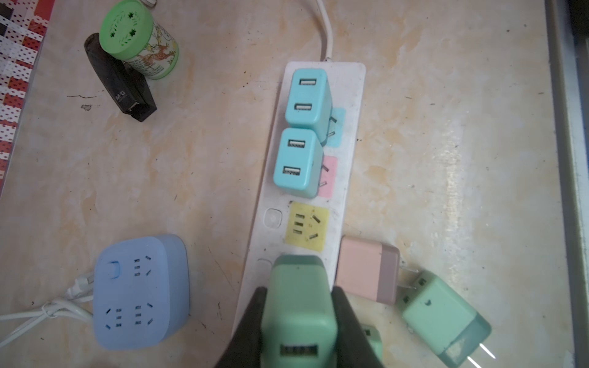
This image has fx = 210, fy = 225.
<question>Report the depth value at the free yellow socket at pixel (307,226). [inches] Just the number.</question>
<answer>6.9</answer>
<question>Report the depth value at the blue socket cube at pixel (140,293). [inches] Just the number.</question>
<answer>8.1</answer>
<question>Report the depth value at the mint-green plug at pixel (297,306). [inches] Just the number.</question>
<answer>2.8</answer>
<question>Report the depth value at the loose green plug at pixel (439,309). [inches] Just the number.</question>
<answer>5.9</answer>
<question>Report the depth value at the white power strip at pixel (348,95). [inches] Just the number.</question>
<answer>7.3</answer>
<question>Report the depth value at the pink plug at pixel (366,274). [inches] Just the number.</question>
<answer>6.4</answer>
